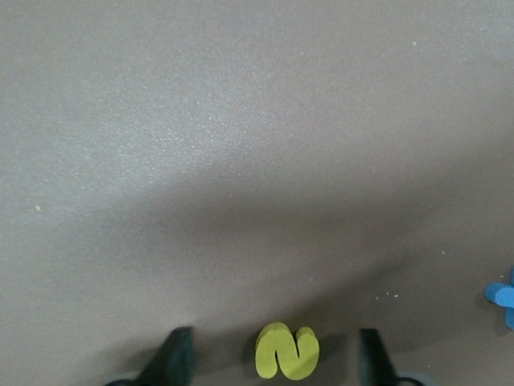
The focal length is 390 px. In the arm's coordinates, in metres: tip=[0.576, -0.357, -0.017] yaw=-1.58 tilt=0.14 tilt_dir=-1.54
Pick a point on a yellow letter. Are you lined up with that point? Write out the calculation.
Yellow letter: pixel (297, 357)
Going straight down, the gripper lands at: (274, 345)
Error right in the image ≈ 0.008 m
Error up in the image ≈ 0.001 m
Image right, in the arm's axes = (cos(yaw), sin(yaw)) = (cos(-1.58), sin(-1.58)) = (-0.009, -1.000)
Image up, in the arm's axes = (-sin(yaw), cos(yaw)) = (1.000, -0.009)
Move = error right × image right + error up × image up = 0.008 × (-0.009, -1.000) + 0.001 × (1.000, -0.009) = (0.001, -0.008) m
Goal = tip + move = (0.576, -0.357) + (0.001, -0.008) = (0.577, -0.365) m
Length of the move = √(0.001² + (-0.008)²) = 0.008 m
Lined up (within 0.02 m)? 0.008 < 0.02, so yes
